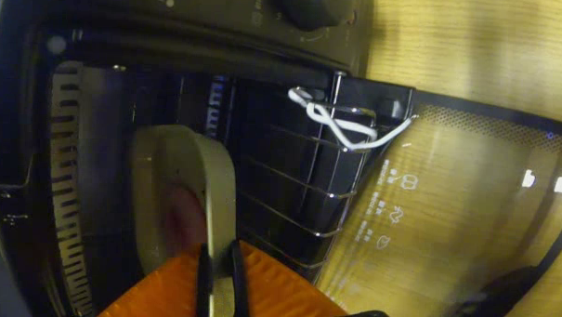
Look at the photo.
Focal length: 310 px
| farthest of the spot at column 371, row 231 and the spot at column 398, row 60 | the spot at column 371, row 231 |
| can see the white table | NO |
